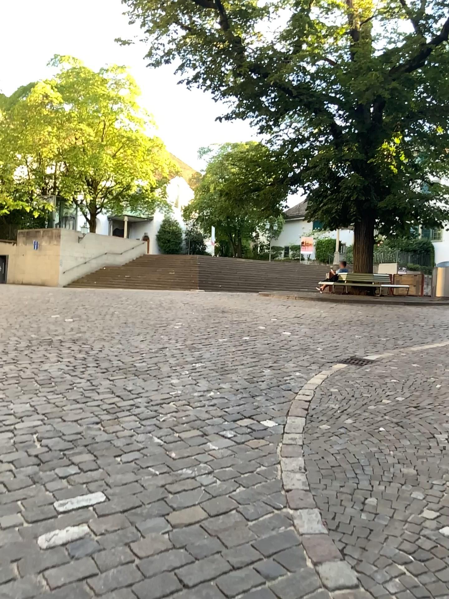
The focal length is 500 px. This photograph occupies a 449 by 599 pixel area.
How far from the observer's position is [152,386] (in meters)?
4.91

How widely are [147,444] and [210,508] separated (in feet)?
3.05

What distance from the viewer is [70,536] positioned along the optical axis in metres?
2.34

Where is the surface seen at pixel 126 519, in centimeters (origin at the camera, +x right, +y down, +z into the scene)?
(-49, 115, 252)

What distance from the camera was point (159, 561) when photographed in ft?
7.26

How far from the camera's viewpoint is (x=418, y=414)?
417 centimetres

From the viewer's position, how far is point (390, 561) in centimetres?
229

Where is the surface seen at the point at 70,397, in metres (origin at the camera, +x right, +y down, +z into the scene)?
(-1.36, 0.93, 4.40)

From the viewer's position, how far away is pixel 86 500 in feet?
8.73

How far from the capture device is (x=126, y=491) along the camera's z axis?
9.20 ft

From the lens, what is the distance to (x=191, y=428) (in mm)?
3881

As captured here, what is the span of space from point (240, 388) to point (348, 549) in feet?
8.57

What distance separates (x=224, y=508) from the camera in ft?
8.88

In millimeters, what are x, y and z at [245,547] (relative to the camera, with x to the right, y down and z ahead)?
(104, 1210, 2363)
